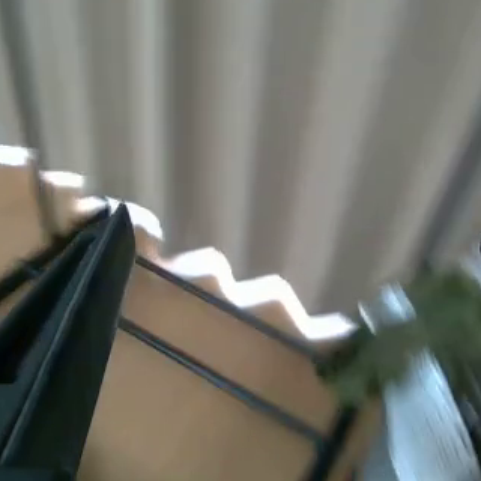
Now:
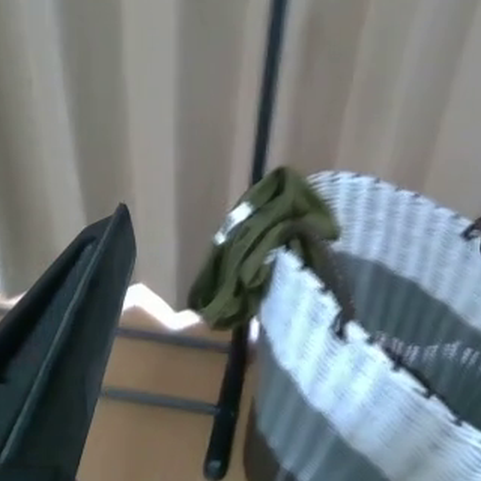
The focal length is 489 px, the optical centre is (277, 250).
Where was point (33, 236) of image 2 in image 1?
[198, 209]
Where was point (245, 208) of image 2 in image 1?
[402, 297]
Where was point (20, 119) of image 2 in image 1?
[210, 103]
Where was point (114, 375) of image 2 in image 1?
[235, 363]
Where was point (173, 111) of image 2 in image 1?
[363, 131]
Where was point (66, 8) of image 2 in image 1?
[280, 2]
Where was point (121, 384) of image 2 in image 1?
[238, 374]
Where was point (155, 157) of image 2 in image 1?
[331, 171]
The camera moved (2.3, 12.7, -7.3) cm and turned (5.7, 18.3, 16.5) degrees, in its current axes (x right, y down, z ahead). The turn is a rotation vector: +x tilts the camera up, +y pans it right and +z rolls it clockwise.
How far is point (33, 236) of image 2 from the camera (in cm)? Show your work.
Match in image 1: (198, 209)
Lens distortion: small
Corrected for the turn = (198, 209) rotated by (-5.7, -18.3, -16.5) degrees = (23, 307)
Disparity in y = 307 - 236 = 71 px
Pixels from centre = 307 - 250 = 57 px
Depth = (focal length * move down - pixels from centre * move ahead) / disparity = (489 * 12.7 - 57 * (-7.3)) / 71 = (6210.3 - (-416.1)) / 71 = 6626.4 / 71 = 93.3 cm
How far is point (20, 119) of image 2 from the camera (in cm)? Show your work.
Match in image 1: (210, 103)
Lens distortion: small
Corrected for the turn = (210, 103) rotated by (-5.7, -18.3, -16.5) degrees = (6, 192)
Disparity in y = 192 - 119 = 73 px
Pixels from centre = 192 - 250 = -58 px
Depth = (focal length * move down - pixels from centre * move ahead) / disparity = (489 * 12.7 - (-58) * (-7.3)) / 73 = (6210.3 - 423.4) / 73 = 5786.9 / 73 = 79.3 cm
